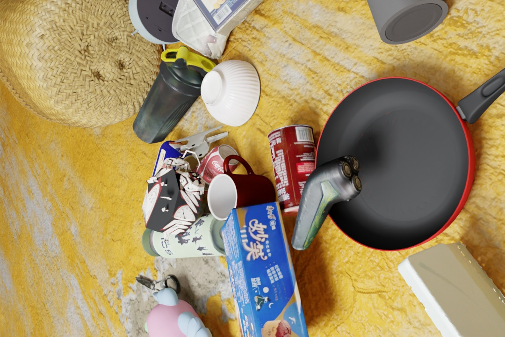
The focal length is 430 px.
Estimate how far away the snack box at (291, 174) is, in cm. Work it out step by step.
Edge pixels: (282, 127), (295, 212)
True size parallel to the image plane ~ 12.6 cm
Apparent size = sqrt((295 - 282)**2 + (212 - 127)**2) = 86 px
Distance = focal length * true size / apparent size = 430 * 12.6 / 86 = 63.0 cm
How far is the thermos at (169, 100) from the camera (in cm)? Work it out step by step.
Edge pixels: (192, 52), (145, 142)
True size parallel to the image plane ~ 20.0 cm
Apparent size = sqrt((192 - 145)**2 + (142 - 52)**2) = 102 px
Distance = focal length * true size / apparent size = 430 * 20.0 / 102 = 84.3 cm
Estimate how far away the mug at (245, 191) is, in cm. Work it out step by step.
Edge pixels: (208, 206), (272, 182)
True size parallel to the image plane ~ 11.0 cm
Apparent size = sqrt((272 - 208)**2 + (206 - 182)**2) = 68 px
Distance = focal length * true size / apparent size = 430 * 11.0 / 68 = 69.6 cm
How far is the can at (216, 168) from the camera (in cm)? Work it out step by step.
Edge pixels: (199, 176), (236, 150)
True size parallel to the image plane ~ 8.0 cm
Apparent size = sqrt((236 - 199)**2 + (176 - 150)**2) = 45 px
Distance = focal length * true size / apparent size = 430 * 8.0 / 45 = 76.4 cm
